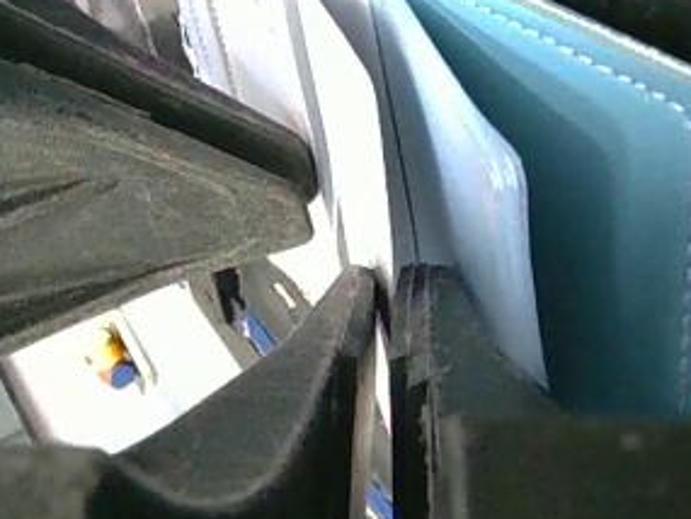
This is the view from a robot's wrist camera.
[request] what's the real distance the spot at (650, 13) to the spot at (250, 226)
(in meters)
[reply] 0.091m
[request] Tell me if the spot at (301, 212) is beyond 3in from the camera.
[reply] Yes
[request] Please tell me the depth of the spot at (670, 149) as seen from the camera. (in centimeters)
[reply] 9.5cm
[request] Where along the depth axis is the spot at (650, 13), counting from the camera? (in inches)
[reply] 3.7in
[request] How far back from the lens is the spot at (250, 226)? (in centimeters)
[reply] 17.0cm
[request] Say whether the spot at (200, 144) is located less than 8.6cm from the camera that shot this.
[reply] No
